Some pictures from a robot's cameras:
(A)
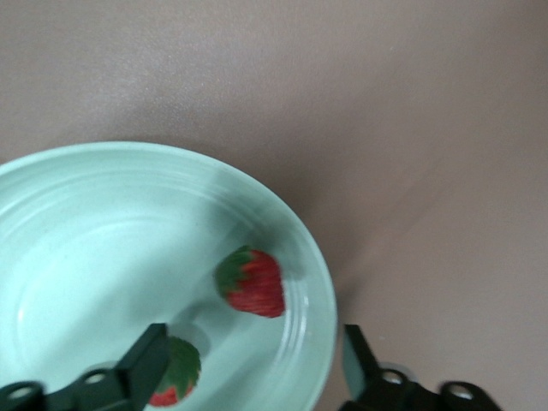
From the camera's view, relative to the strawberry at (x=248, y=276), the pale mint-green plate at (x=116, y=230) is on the left.
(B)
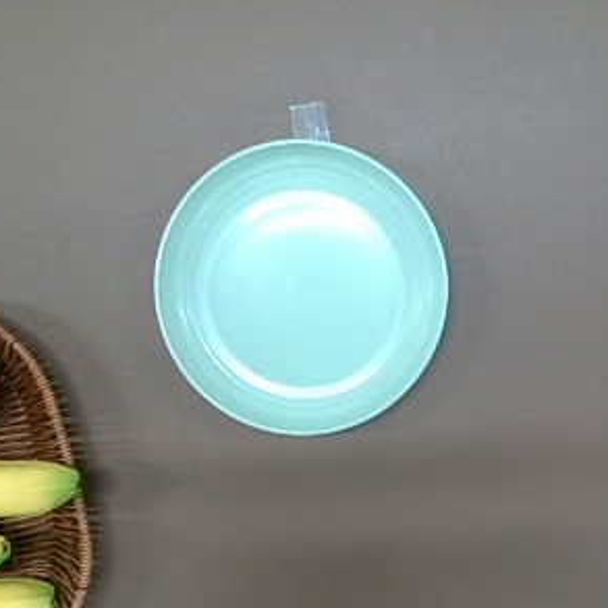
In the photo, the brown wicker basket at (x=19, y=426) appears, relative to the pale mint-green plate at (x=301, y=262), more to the left.
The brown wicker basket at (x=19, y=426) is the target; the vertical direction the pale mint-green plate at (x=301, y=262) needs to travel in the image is down.
